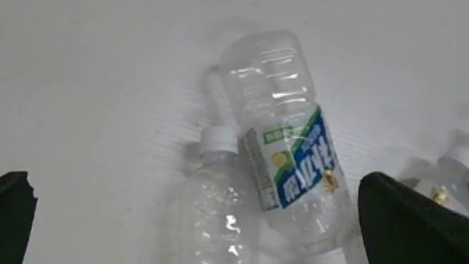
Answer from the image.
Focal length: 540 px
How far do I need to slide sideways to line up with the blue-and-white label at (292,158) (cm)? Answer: 6.4 right
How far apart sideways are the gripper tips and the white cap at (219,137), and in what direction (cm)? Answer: 0.9 right
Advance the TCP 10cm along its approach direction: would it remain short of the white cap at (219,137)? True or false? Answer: True
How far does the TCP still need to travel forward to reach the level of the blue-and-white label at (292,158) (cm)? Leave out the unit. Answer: 15.5
